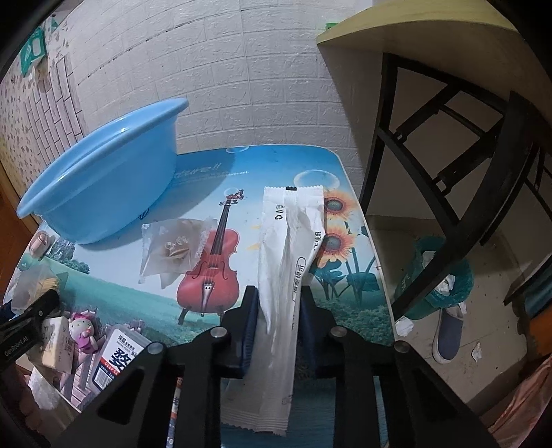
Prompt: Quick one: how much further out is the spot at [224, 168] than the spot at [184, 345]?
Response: about 7 inches

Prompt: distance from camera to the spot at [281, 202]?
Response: about 7 inches

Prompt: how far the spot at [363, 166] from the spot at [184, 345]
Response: about 29 inches

